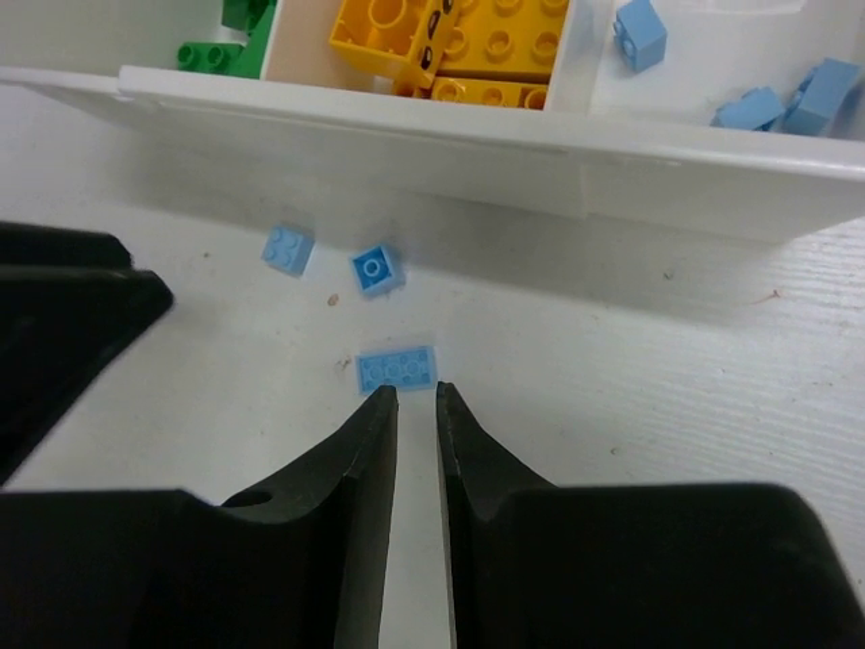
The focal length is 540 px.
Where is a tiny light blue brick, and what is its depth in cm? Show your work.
Location: (815, 104)
Endpoints: (800, 86), (839, 109)
Size in pixels = sqrt((839 - 800)^2 + (109 - 86)^2) = 45 px
Real size ≈ 1.3 cm
Distance from the camera = focal length * real size / size in pixels = 540 * 1.3 / 45 = 15.6 cm
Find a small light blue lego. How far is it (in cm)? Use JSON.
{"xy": [638, 27], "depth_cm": 16.9}
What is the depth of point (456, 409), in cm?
12.2
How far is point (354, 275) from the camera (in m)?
0.220
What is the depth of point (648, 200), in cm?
14.6
